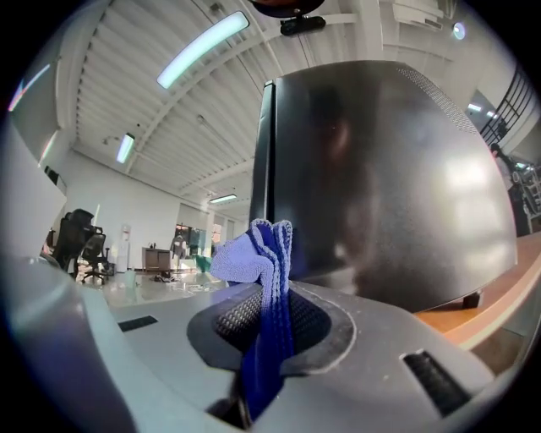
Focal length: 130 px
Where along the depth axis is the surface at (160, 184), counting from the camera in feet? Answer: 11.5
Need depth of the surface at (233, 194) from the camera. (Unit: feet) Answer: 14.3
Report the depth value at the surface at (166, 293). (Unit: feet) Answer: 6.5
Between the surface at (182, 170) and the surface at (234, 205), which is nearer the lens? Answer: surface at (182, 170)
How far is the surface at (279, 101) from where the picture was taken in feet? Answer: 0.6
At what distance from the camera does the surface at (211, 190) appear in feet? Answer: 13.5
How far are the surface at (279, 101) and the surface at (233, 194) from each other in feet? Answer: 14.7
